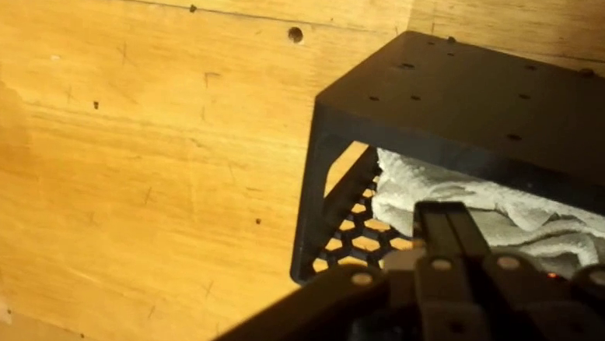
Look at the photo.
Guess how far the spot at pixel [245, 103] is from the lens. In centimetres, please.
36.6 cm.
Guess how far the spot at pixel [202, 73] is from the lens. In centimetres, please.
37.0 cm.
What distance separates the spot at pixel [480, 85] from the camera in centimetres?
23.5 cm.
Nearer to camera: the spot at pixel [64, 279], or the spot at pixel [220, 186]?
The spot at pixel [220, 186].
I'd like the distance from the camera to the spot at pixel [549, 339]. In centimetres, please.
9.3 cm.
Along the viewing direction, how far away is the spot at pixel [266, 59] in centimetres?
34.8 cm.
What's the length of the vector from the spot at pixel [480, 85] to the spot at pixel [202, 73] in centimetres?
19.5 cm.
